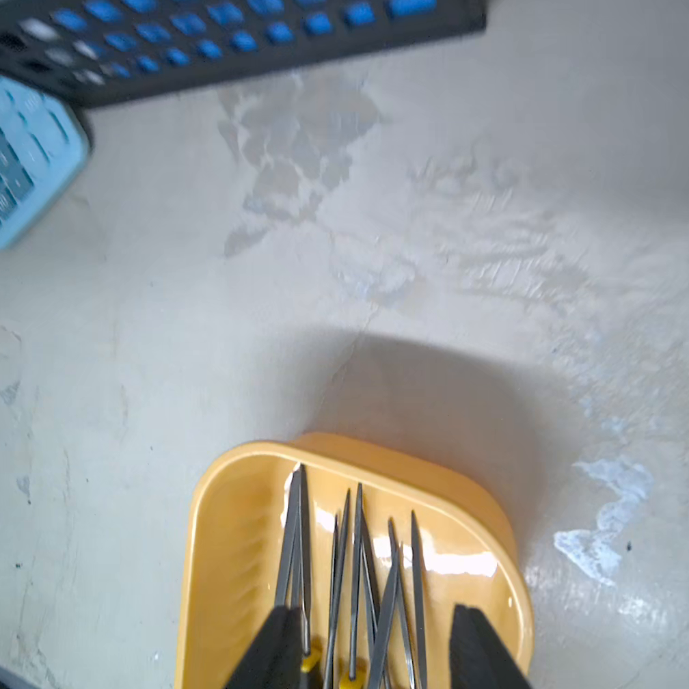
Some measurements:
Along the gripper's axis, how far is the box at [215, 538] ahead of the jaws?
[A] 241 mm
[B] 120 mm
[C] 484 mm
[B] 120 mm

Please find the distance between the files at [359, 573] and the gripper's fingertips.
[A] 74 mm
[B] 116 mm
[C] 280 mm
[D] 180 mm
[D] 180 mm

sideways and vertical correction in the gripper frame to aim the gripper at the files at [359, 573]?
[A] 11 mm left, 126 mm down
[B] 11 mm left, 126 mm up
[A] 11 mm left, 126 mm down

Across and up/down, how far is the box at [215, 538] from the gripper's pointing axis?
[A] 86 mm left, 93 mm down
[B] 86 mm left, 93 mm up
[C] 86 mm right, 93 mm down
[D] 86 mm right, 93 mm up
[A] 86 mm left, 93 mm down

